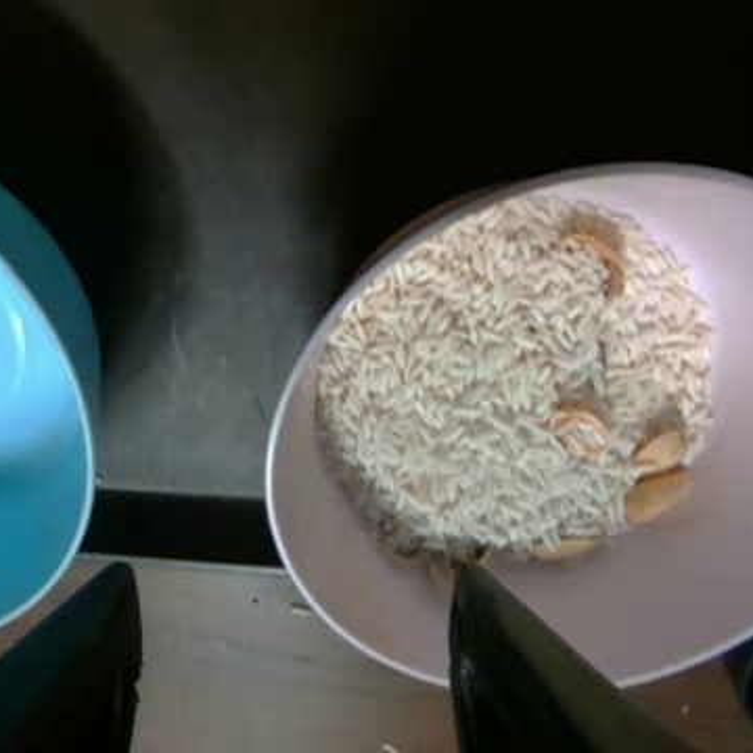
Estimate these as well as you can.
The rice would end up on which side, right or left, if the picture were turned through 360°?
Right
Would moving the gripper left in the camera's view bring it closer to the rice?
No
